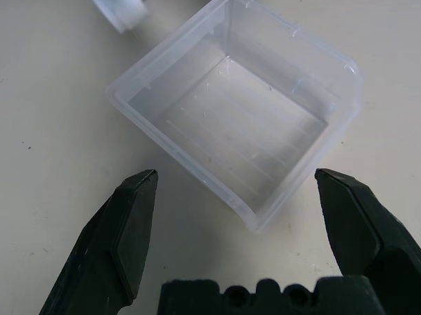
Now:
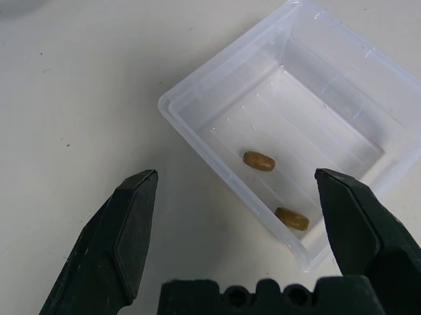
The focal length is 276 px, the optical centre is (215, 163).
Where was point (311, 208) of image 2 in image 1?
[266, 181]
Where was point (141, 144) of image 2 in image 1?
[100, 141]
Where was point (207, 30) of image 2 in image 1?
[155, 29]
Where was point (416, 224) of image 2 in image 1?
hidden
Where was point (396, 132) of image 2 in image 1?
[335, 105]
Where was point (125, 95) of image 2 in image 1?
[80, 97]
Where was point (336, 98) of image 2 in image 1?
[280, 80]
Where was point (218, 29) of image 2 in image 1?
[165, 27]
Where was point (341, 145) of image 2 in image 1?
[289, 122]
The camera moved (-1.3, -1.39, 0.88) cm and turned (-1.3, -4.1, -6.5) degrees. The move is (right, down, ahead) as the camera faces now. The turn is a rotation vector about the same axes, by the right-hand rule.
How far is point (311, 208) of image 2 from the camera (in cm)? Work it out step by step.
Same point in image 1: (266, 181)
Lens distortion: small
Corrected for the turn = (266, 181) rotated by (1.3, 4.1, 6.5) degrees = (285, 182)
Disparity in x = 285 - 311 = -26 px
Pixels from centre = 285 - 215 = 70 px
Depth = (focal length · move right - pixels from centre · move ahead) / disparity = (276 · (-1.3) - 70 · 0.88) / (-26) = (-358.8 - 61.6) / (-26) = -420.4 / (-26) = 16.2 cm
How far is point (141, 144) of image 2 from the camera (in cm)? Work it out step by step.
Same point in image 1: (100, 141)
Lens distortion: small
Corrected for the turn = (100, 141) rotated by (1.3, 4.1, 6.5) degrees = (126, 124)
Disparity in y = 124 - 144 = -20 px
Pixels from centre = 124 - 163 = -39 px
Depth = (focal length · move down - pixels from centre · move ahead) / disparity = (276 · (-1.39) - (-39) · 0.88) / (-20) = (-383.64 - (-34.32)) / (-20) = -349.32 / (-20) = 17.5 cm
